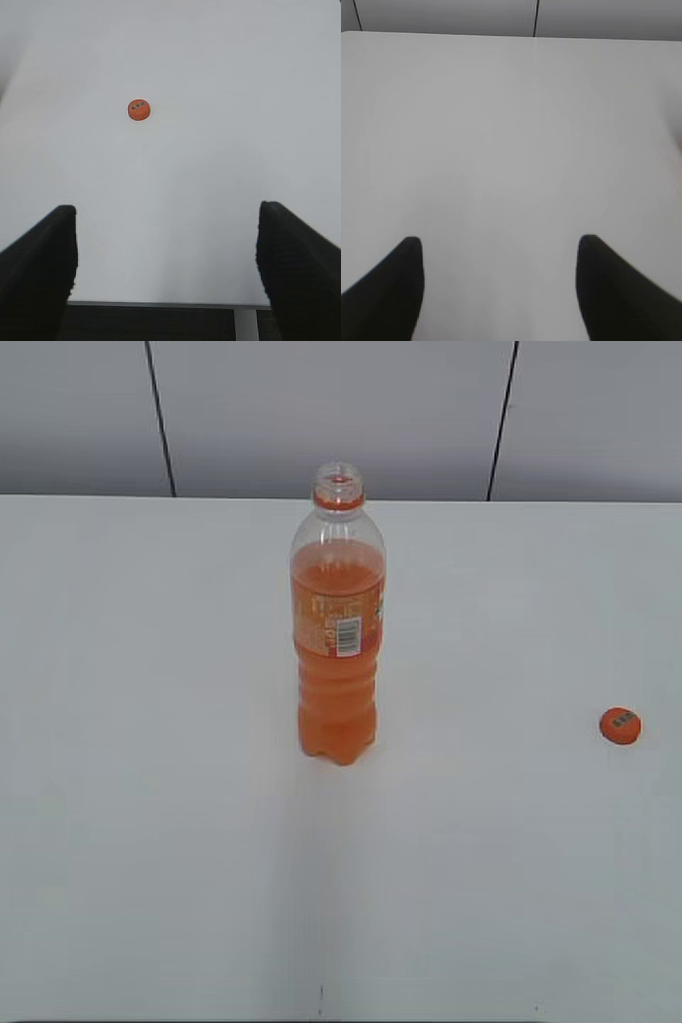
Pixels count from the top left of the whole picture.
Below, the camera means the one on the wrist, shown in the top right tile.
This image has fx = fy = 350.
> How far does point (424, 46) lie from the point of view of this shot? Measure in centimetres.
56.4 centimetres, roughly.
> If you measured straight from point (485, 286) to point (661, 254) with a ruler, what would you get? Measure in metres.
Approximately 0.171 metres.
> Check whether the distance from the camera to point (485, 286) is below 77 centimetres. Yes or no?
yes
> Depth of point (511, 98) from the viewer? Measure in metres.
Somewhere near 0.491 metres.
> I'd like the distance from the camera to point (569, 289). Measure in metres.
Maybe 0.315 metres.
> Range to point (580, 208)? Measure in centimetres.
That's 37.2 centimetres.
